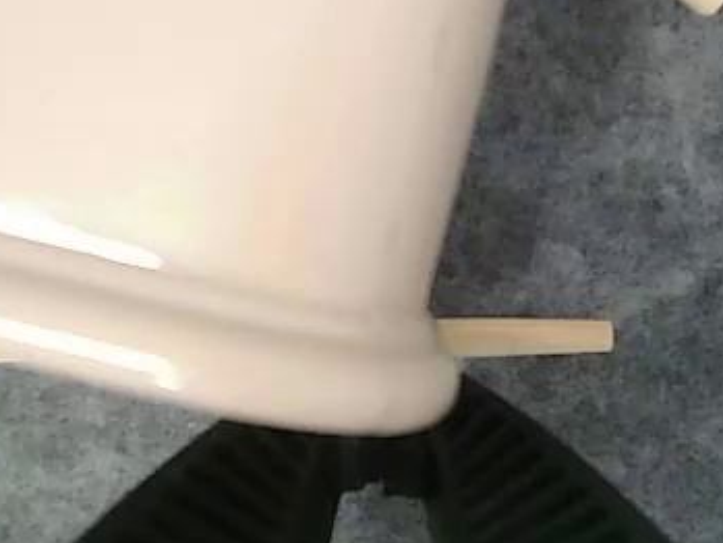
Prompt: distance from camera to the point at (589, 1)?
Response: 13.4cm or so.

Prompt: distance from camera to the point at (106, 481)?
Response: 13.2cm or so.

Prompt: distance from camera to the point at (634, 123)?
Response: 13.3cm or so.

